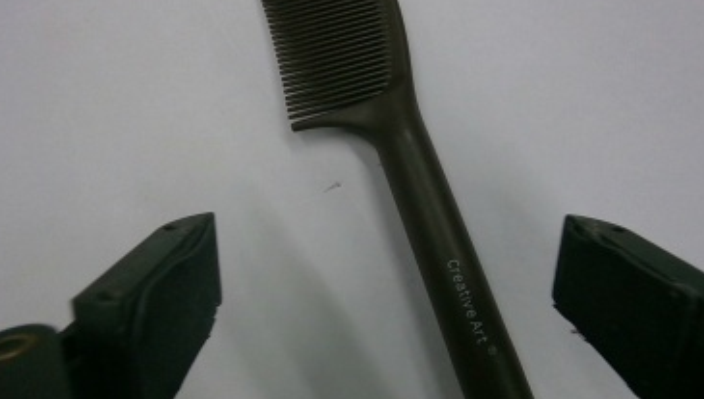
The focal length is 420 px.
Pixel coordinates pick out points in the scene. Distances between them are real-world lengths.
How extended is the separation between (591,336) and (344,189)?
0.089m

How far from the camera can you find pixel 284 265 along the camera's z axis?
0.460 feet

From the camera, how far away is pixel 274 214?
145 mm

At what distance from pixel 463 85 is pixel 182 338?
0.136 m

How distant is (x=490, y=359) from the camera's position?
4.79 inches

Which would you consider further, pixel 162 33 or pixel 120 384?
pixel 162 33

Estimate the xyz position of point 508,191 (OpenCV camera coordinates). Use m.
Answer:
(0.057, -0.003, 0.153)

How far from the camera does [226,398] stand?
12.8 centimetres

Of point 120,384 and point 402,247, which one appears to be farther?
point 402,247

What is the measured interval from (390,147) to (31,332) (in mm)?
108

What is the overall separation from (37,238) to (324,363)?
0.103 meters

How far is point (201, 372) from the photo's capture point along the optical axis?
129 mm

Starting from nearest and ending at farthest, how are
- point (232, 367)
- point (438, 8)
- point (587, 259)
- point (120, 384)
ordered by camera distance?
point (120, 384) → point (587, 259) → point (232, 367) → point (438, 8)

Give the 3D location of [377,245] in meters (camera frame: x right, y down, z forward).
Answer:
(0.009, 0.016, 0.144)

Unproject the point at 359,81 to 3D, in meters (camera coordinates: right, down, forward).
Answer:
(0.003, -0.042, 0.151)

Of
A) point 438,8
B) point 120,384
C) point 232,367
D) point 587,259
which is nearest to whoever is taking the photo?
point 120,384

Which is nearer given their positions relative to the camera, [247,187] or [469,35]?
[247,187]

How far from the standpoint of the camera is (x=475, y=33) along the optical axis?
0.172 metres

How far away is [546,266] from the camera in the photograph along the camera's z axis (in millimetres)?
146

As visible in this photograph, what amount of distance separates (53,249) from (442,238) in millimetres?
127

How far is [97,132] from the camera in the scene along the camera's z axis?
0.149 m

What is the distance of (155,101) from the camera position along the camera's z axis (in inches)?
6.06
